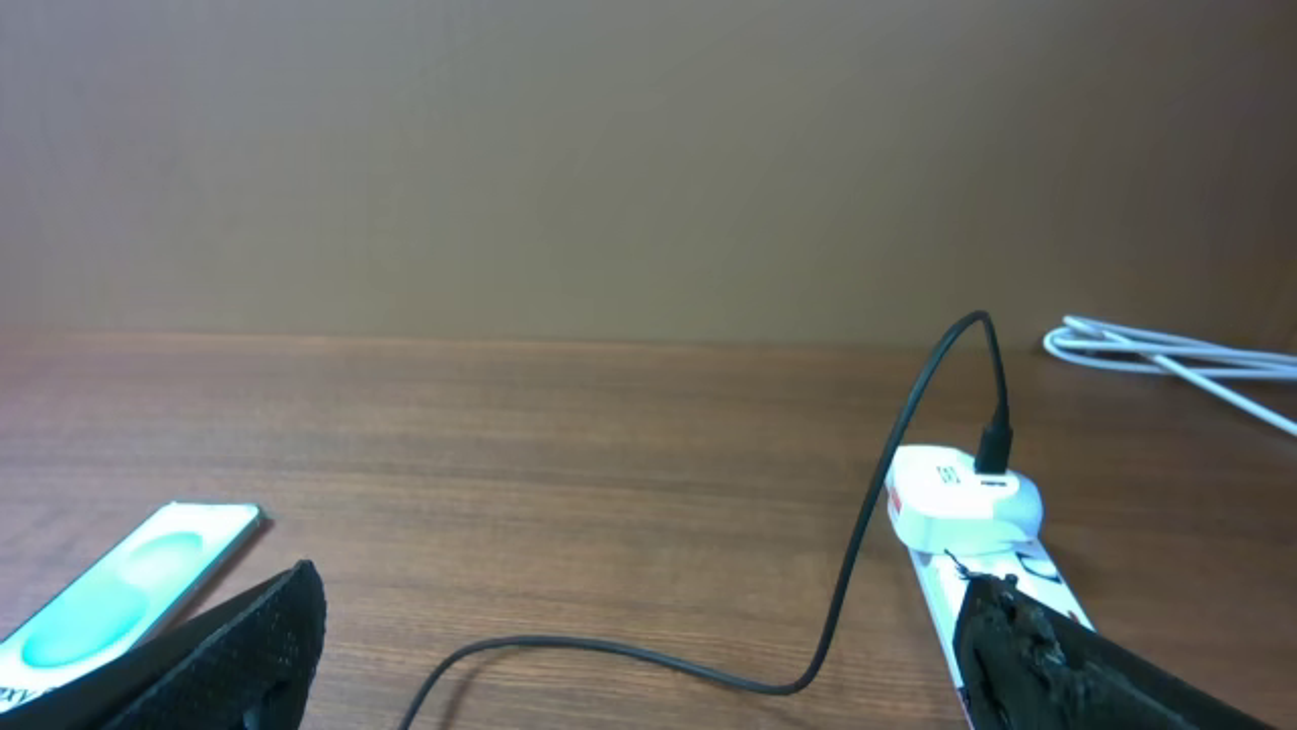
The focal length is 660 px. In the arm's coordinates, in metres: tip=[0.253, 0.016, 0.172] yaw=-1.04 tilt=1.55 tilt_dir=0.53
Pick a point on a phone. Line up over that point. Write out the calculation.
Phone: at (128, 595)
Where the gripper would land: below the picture
Gap right in the picture ≈ -0.272 m
Gap up in the picture ≈ 0.184 m
Picture right, in the arm's axes = (cos(yaw), sin(yaw)) = (cos(-1.04), sin(-1.04)) = (0.506, -0.862)
Picture up, in the arm's axes = (-sin(yaw), cos(yaw)) = (0.862, 0.506)
Move = gap right × picture right + gap up × picture up = -0.272 × (0.506, -0.862) + 0.184 × (0.862, 0.506) = (0.021, 0.328) m
Goal = tip + move = (0.253, 0.016) + (0.021, 0.328) = (0.274, 0.344) m
Length of the move = √(0.021² + 0.328²) = 0.329 m
Lined up already (within 0.02 m)? 0.329 ≥ 0.02, so no
